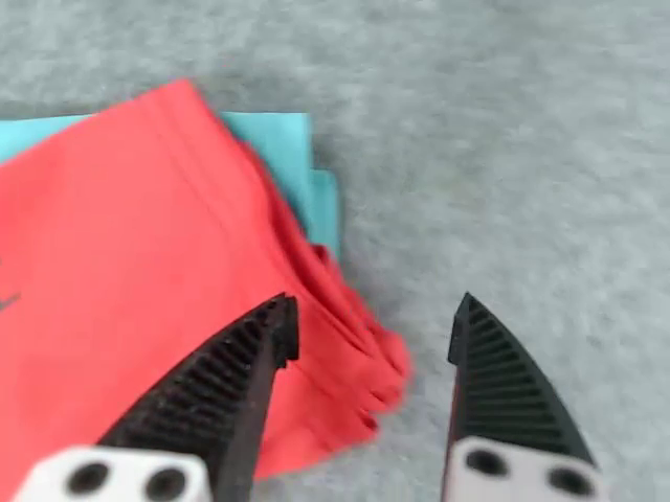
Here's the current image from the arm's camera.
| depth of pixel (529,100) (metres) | 0.235 |
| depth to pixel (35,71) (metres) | 0.183 |
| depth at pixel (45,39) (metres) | 0.183 |
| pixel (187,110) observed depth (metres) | 0.179 |
